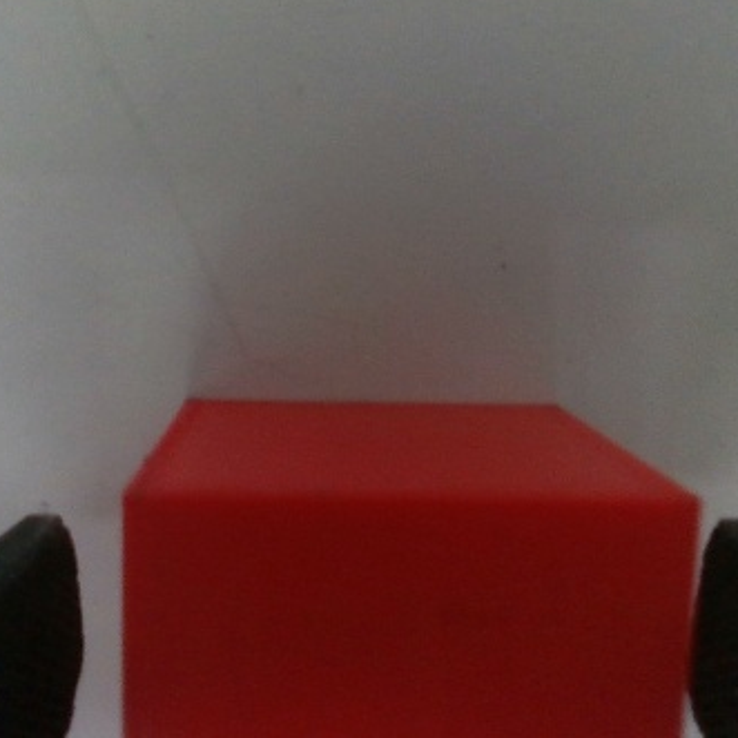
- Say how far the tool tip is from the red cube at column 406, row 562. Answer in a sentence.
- The separation between the fingertips and the red cube at column 406, row 562 measures 25 mm.
